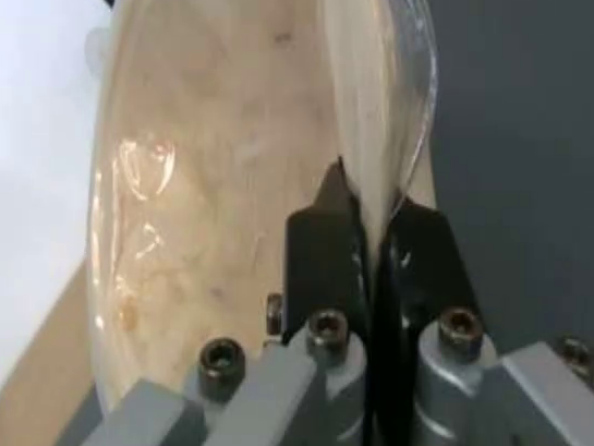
**Question:** I'd like the distance from the camera to the spot at pixel <227, 383>. No need to be exact.
**Answer:** About 9 cm

**Question:** At what distance from the camera does the spot at pixel <567, 156> appear? No need to be exact.
**Answer:** About 19 cm

**Question:** In this picture, how far from the camera is the spot at pixel <334, 401>? No need to be exact.
**Answer:** About 9 cm

